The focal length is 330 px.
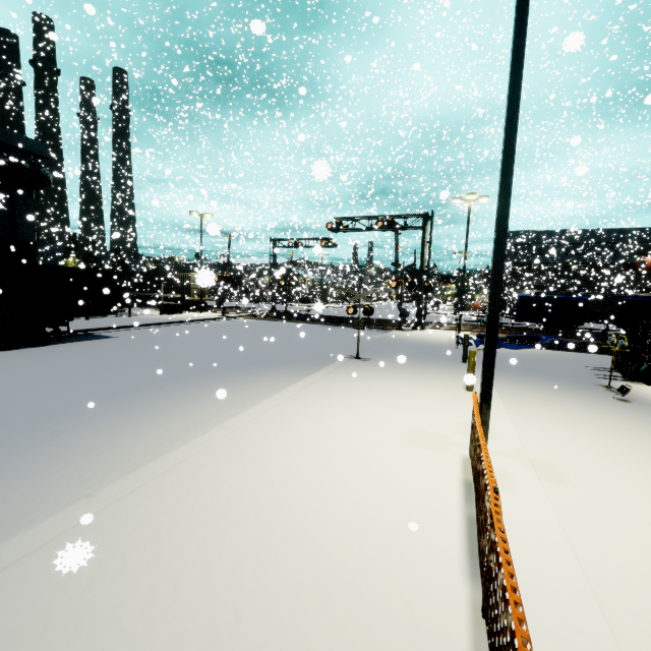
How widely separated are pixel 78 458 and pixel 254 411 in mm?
3037

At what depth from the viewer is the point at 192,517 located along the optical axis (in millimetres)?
3734

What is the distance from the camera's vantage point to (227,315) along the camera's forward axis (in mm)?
30406

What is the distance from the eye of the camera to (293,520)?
374 centimetres

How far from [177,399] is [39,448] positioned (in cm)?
299

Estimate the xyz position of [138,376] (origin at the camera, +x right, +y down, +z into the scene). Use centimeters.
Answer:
(-590, 162, 1030)

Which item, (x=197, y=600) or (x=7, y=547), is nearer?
(x=197, y=600)

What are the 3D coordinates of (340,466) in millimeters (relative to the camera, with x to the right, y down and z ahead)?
(224, 2137, 4938)

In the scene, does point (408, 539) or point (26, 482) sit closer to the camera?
point (408, 539)

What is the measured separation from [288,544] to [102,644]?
5.25 ft

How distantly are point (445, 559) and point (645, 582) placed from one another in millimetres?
2047

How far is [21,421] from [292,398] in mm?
5610

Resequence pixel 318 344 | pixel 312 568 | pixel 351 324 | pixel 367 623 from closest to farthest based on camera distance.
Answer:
pixel 367 623 < pixel 312 568 < pixel 318 344 < pixel 351 324

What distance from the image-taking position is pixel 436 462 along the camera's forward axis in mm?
5207

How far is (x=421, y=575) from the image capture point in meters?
3.08

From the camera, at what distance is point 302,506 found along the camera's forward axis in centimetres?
400

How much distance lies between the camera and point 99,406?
7703 millimetres

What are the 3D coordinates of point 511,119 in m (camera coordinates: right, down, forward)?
(2.89, -3.20, 5.06)

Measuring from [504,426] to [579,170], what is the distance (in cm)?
484

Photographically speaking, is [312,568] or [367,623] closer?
[367,623]

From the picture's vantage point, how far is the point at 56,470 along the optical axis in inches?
197

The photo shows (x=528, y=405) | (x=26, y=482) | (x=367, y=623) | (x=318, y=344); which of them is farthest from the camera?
(x=318, y=344)

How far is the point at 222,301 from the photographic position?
99.3 ft
